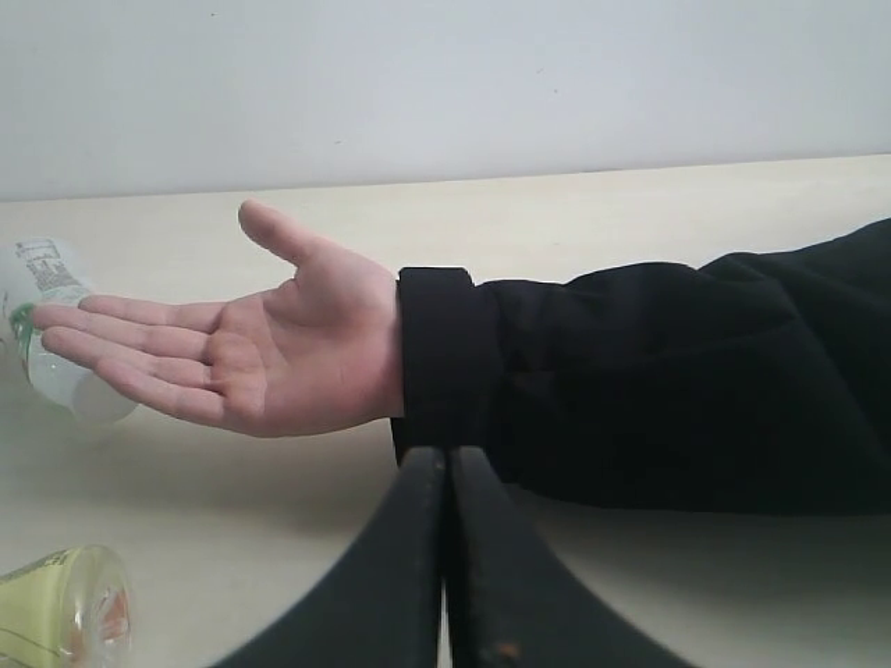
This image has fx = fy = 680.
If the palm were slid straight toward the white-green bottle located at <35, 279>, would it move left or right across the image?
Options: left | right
left
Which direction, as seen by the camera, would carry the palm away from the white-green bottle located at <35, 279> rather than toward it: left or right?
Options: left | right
right
